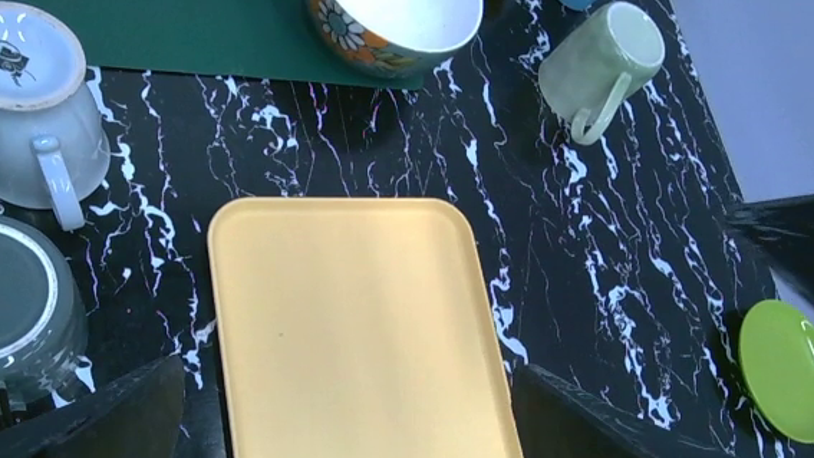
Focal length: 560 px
Can you estimate how wide the mug at pixel (x=609, y=58) actually is? Measure in m.
I'd put it at 0.082 m.
distance from camera to the mug at pixel (x=609, y=58)? Measure in m.
It's 0.509 m away.
